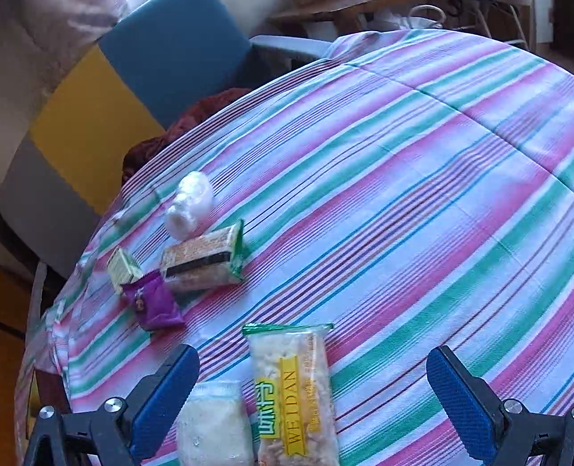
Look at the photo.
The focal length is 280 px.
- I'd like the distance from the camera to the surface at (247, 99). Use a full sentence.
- The camera depth at the surface at (247, 99) is 15.6 inches.
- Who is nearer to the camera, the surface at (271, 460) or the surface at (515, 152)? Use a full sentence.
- Of the surface at (271, 460) and the surface at (515, 152), the lower depth value goes to the surface at (271, 460).
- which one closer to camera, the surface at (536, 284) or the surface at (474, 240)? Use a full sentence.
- Looking at the surface at (536, 284) and the surface at (474, 240), what sits nearer the lens is the surface at (536, 284).
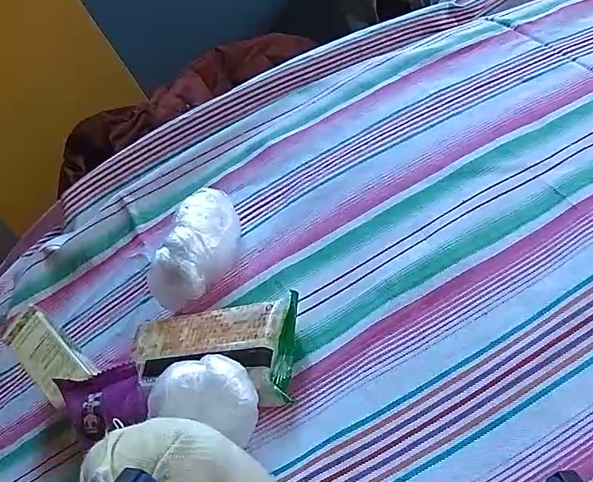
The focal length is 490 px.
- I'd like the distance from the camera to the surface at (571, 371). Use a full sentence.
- The camera depth at the surface at (571, 371) is 6.5 inches.
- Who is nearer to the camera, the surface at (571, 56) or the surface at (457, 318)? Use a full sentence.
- Of the surface at (571, 56) and the surface at (457, 318), the lower depth value goes to the surface at (457, 318).
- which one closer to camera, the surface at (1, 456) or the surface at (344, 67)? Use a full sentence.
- Looking at the surface at (1, 456) and the surface at (344, 67), what sits nearer the lens is the surface at (1, 456).
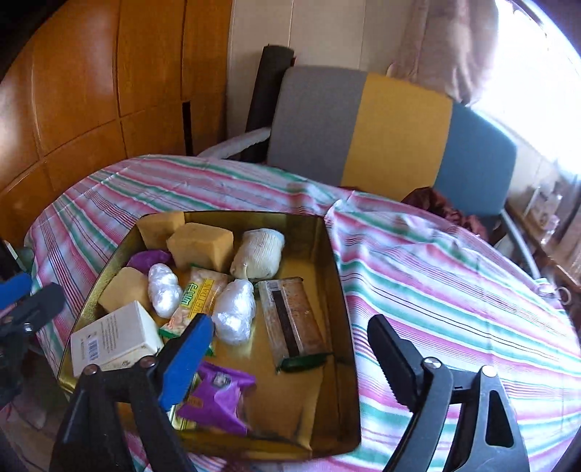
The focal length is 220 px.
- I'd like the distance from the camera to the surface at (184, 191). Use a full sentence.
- The camera depth at the surface at (184, 191) is 17.3 inches.
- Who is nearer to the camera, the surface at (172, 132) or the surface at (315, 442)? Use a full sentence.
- Of the surface at (172, 132) and the surface at (315, 442), the lower depth value goes to the surface at (315, 442).
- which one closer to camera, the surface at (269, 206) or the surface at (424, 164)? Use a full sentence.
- Looking at the surface at (269, 206) and the surface at (424, 164), what sits nearer the lens is the surface at (269, 206).
